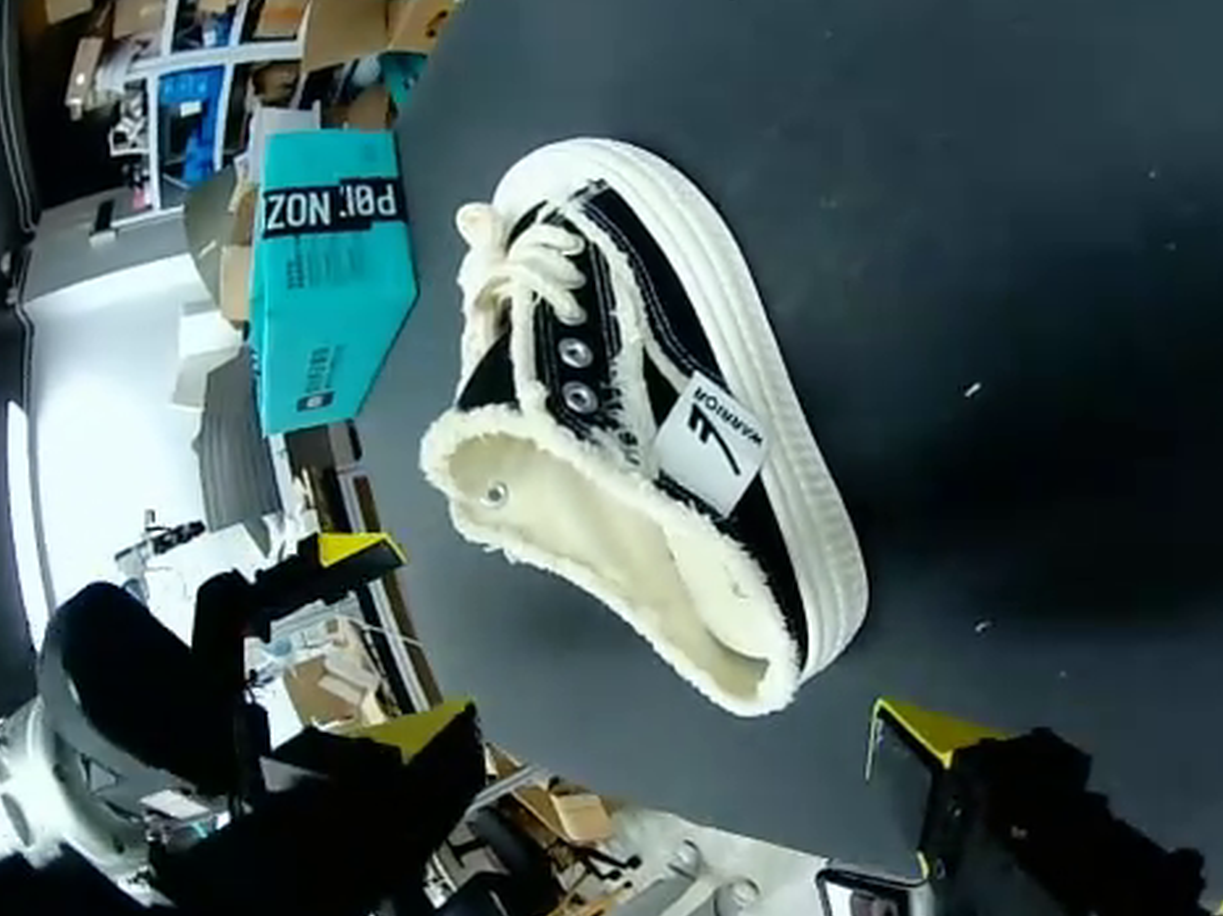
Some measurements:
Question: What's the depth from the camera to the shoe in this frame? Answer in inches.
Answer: 6.2 inches

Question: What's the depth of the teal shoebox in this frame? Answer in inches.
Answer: 15.0 inches

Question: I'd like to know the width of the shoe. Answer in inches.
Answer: 5.5 inches

